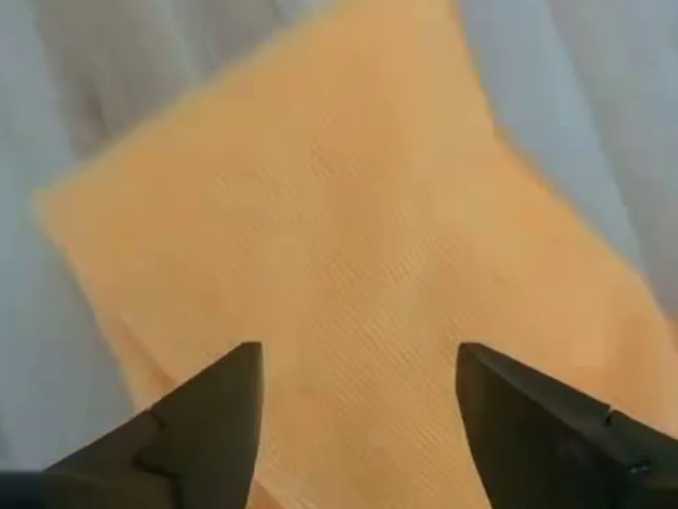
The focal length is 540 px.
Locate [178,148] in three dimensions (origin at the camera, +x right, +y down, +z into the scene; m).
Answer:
(-0.049, -0.032, 0.163)

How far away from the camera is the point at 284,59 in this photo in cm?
17.5

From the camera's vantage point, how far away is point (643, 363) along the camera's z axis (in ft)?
0.600

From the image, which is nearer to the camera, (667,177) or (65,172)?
(65,172)

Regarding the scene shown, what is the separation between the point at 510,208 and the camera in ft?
0.610

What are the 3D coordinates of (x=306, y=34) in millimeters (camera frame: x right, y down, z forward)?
(-11, -72, 179)

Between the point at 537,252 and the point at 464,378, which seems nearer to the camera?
the point at 464,378

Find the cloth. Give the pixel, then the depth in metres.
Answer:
(341, 202), 0.171 metres

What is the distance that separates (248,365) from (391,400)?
0.278ft

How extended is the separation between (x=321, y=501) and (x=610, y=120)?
0.166 meters

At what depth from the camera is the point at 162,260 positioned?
0.158 metres

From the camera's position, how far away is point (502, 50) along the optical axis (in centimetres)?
19.6

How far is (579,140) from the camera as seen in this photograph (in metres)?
0.198

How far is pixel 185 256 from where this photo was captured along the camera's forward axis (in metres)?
0.159

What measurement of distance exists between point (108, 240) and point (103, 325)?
2.5cm

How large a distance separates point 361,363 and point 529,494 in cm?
9.0

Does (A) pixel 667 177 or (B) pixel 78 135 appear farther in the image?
(A) pixel 667 177

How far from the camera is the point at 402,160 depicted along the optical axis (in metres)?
0.178
